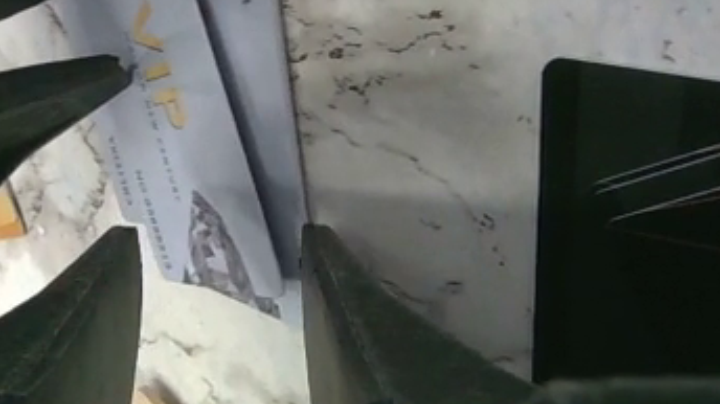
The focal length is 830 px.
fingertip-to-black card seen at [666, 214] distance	75 mm
